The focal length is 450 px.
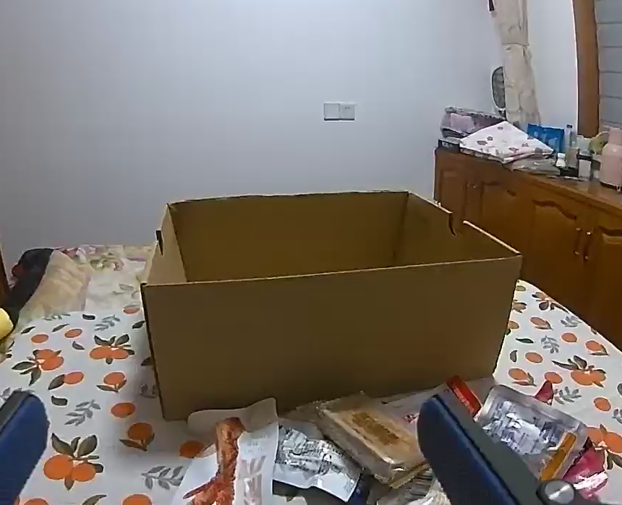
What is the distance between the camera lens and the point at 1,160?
1835 millimetres

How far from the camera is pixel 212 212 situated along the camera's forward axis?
0.512 meters

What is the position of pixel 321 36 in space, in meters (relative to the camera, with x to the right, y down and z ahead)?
(0.088, -1.105, 2.098)

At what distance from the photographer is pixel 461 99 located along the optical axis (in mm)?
2407

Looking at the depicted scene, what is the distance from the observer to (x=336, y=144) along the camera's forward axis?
231.5cm

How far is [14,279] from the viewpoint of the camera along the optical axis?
117.8 centimetres

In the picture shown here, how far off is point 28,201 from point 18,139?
0.336 metres

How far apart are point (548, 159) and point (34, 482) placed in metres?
2.130

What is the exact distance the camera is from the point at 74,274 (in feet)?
3.567

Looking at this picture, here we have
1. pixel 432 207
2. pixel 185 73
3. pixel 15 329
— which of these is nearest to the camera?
pixel 432 207

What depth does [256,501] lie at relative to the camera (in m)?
0.229

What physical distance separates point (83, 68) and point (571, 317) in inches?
85.71

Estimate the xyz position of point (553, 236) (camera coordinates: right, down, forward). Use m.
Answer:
(0.995, -0.071, 1.618)

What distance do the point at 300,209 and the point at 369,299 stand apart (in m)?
0.236

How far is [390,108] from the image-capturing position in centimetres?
232.4

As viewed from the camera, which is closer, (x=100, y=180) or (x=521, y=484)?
(x=521, y=484)

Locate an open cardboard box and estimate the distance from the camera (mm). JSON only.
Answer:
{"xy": [331, 323], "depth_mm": 326}

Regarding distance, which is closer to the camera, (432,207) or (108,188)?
(432,207)
